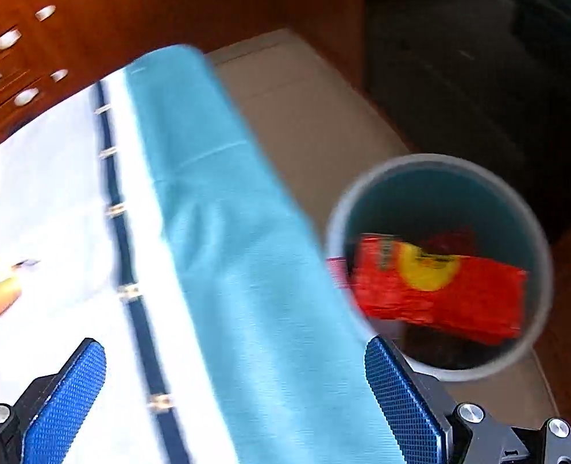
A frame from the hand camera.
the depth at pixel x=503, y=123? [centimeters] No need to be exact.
Roughly 47cm

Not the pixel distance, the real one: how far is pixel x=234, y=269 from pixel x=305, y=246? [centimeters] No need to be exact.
Roughly 6cm

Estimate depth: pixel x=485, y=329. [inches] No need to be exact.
Roughly 11in

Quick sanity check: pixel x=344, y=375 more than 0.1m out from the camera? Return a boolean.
True

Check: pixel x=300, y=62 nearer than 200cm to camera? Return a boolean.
True

